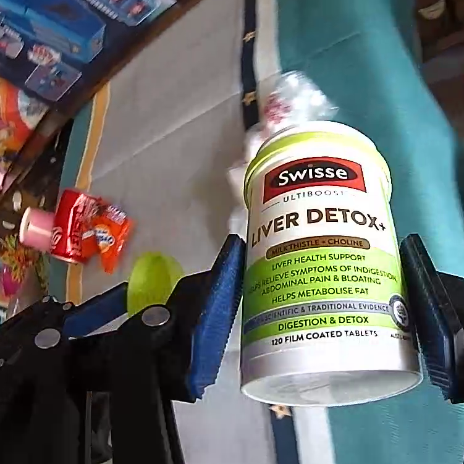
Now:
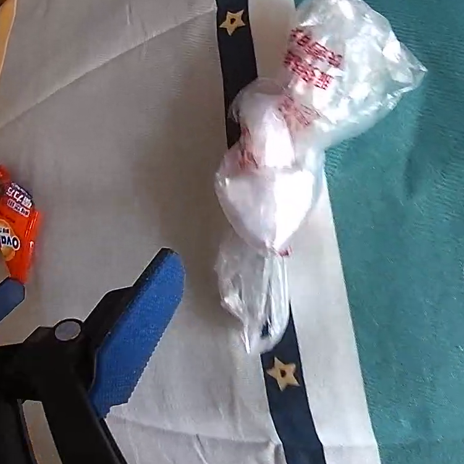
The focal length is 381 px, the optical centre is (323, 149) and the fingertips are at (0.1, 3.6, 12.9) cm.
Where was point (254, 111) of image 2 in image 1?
[252, 147]
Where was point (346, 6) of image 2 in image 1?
[294, 81]
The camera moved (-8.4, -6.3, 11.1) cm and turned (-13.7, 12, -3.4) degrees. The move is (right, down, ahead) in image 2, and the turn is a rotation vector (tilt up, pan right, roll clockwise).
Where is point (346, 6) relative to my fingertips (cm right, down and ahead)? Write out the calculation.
In image 1: (294, 81)
Lens distortion: small
Corrected for the turn = (294, 81) rotated by (13.7, -12, 3.4) degrees = (213, -29)
Disparity in x = 213 − 346 = -133 px
Pixels from centre = 213 − 323 = -110 px
Depth = (focal length × move right − pixels from centre × move ahead) / disparity = (381 × (-8.4) − (-110) × 11.1) / (-133) = (-3200.4 − (-1221)) / (-133) = -1979.4 / (-133) = 14.9 cm
Right of the camera ≈ 0.9 cm
Down from the camera ≈ -5.9 cm
Offset = (right, down, depth) − fingertips = (0.9, -5.9, 14.9) − (0.1, 3.6, 12.9) = (0.8, -9.5, 2.0) cm
If I closed now, would that point be between the fingertips? no
